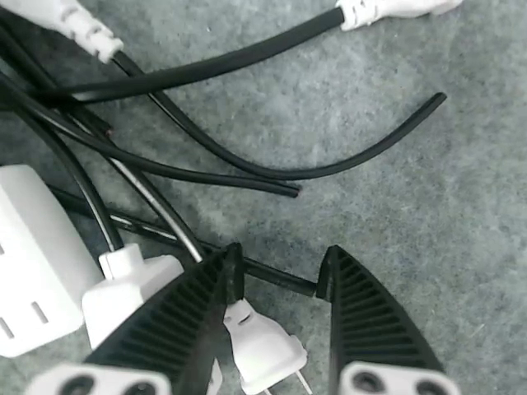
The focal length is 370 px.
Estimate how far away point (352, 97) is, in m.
0.131
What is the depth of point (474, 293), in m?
0.145
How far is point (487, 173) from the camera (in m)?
0.140
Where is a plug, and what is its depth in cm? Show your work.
Position in the image: (269, 355)
Edge pixels: (234, 358), (298, 341)
Apparent size = sqrt((298 - 234)^2 + (358 - 341)^2) = 66 px
Physical size: about 2.3 cm
Depth = focal length * physical size / apparent size = 370 * 2.3 / 66 = 12.9 cm
